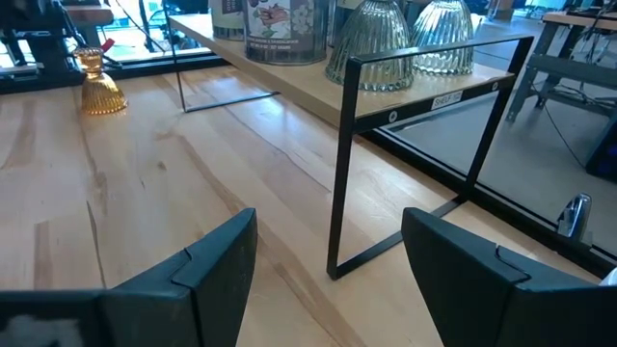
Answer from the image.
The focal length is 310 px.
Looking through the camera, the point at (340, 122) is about 181 mm away.
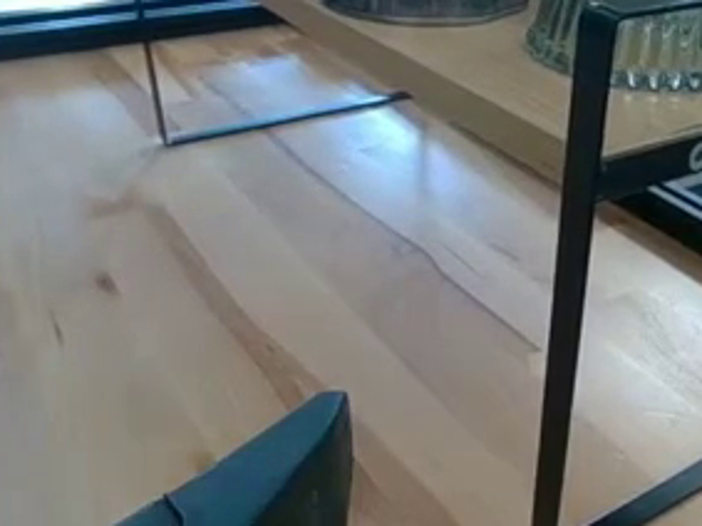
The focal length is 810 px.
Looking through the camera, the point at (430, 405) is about 329 mm away.
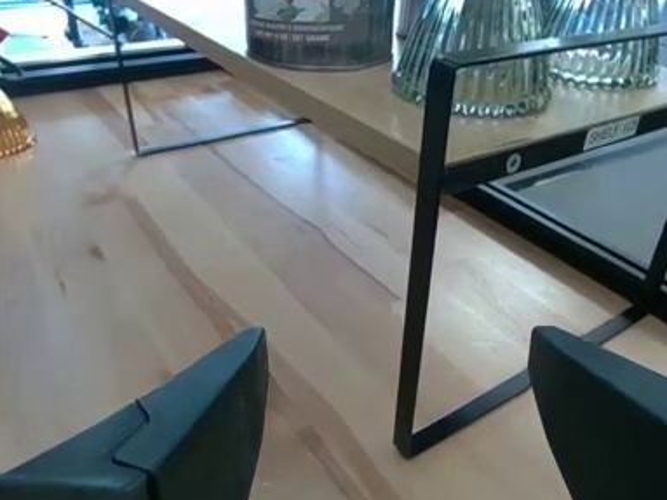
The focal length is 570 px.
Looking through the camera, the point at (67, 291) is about 364 mm away.
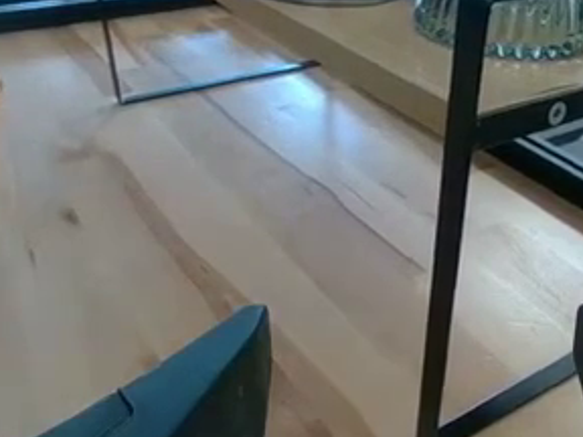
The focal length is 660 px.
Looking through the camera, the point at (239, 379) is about 87 mm away.
